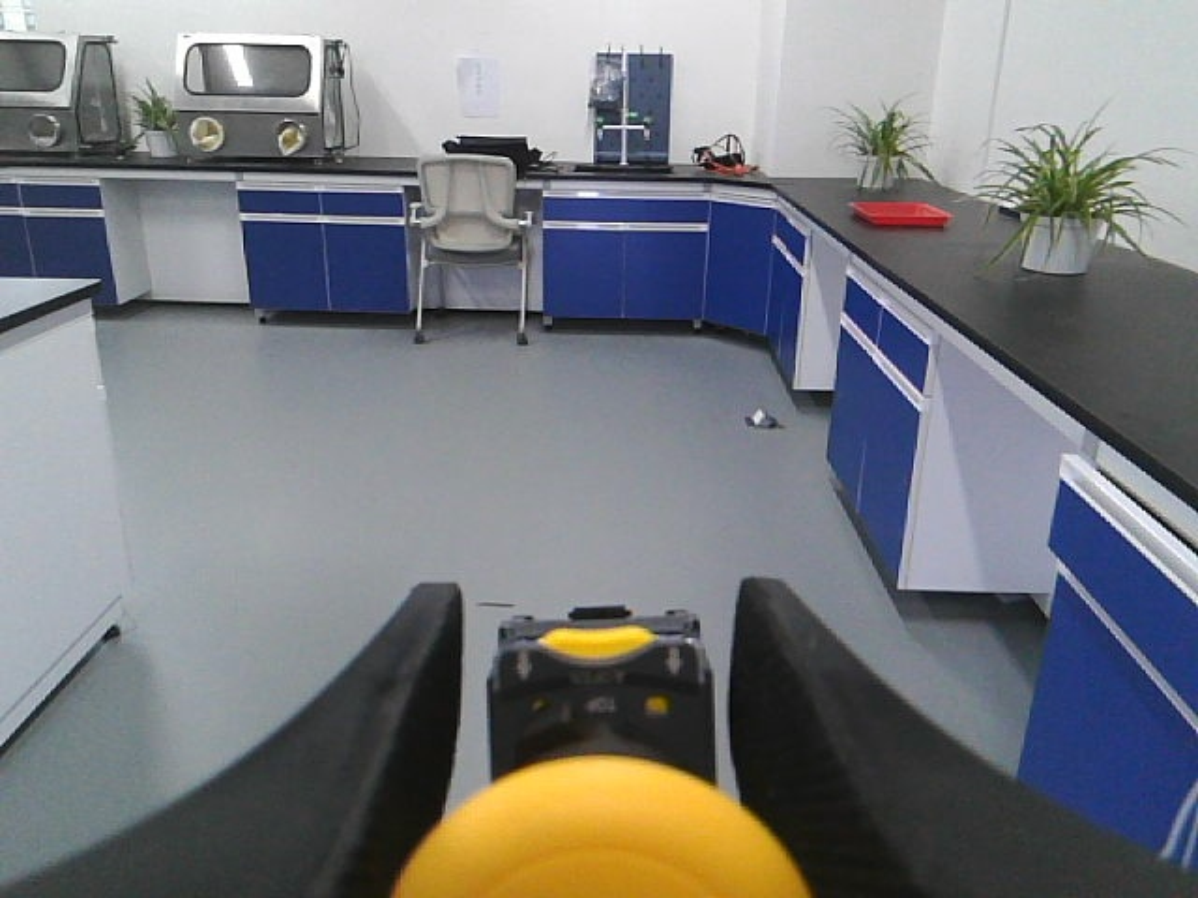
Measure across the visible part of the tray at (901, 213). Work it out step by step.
Actual span ~ 28.9 cm
Edges: (854, 212), (951, 216)
Span in pixels = sqrt((951 - 854)**2 + (216 - 212)**2) = 97 px
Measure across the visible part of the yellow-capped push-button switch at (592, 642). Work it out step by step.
Actual span ~ 1.4 cm
Edges: (542, 644), (654, 641)
Span in pixels = sqrt((654 - 542)**2 + (644 - 641)**2) = 112 px
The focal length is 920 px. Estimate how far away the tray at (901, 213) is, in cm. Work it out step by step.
Distance = focal length * actual span / span in pixels = 920 * 28.9 / 97 = 274.1 cm
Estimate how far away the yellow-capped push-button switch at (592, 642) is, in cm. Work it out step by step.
Distance = focal length * actual span / span in pixels = 920 * 1.4 / 112 = 11.5 cm
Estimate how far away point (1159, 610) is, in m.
1.040
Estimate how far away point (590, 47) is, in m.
4.757
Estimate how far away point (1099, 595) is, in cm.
117.3
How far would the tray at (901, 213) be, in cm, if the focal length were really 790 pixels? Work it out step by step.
Distance = focal length * actual span / span in pixels = 790 * 28.9 / 97 = 235.4 cm
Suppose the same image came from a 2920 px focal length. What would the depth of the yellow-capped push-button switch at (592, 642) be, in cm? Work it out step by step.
Distance = focal length * actual span / span in pixels = 2920 * 1.4 / 112 = 36.5 cm
